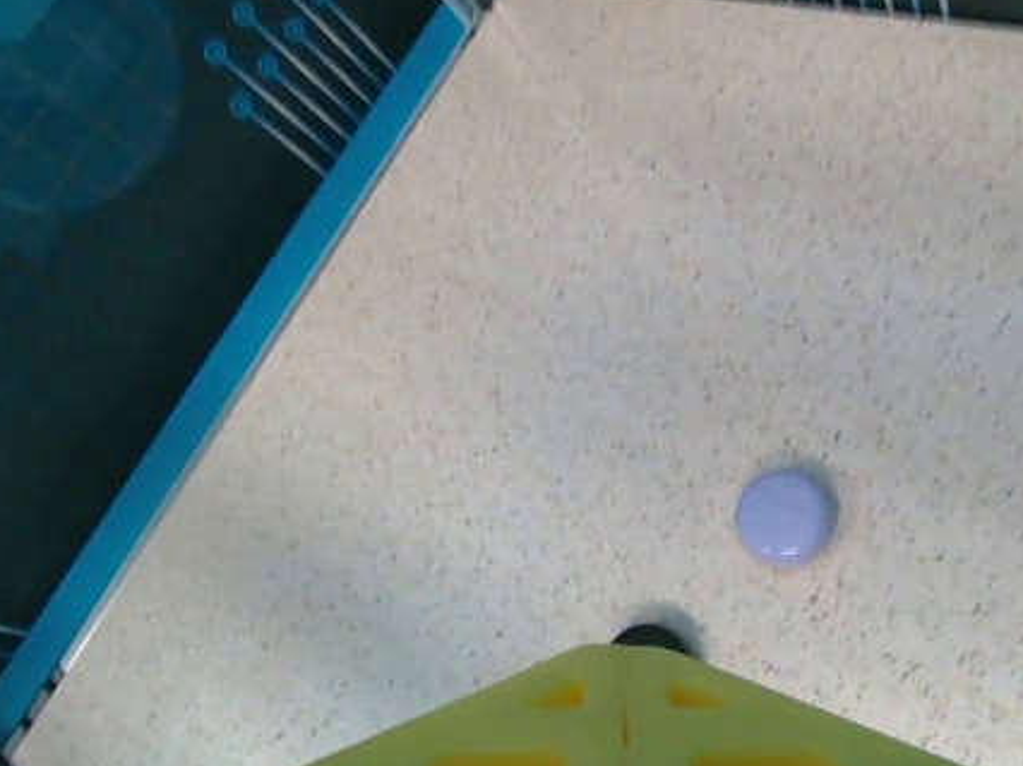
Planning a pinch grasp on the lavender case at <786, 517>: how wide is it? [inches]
~2.0 inches.
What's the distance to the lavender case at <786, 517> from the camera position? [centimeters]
~46.1 centimeters.
